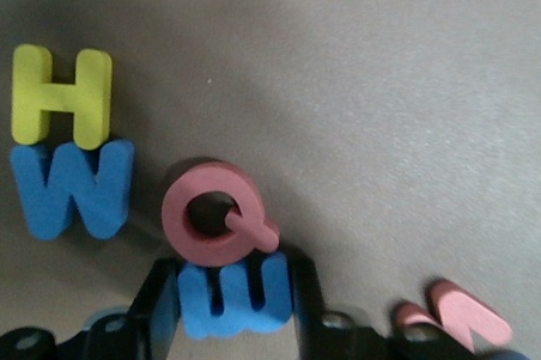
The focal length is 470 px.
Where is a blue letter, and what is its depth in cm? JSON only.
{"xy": [237, 294], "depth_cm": 15.1}
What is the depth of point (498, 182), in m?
0.152
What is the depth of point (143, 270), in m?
0.159
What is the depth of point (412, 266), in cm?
15.5
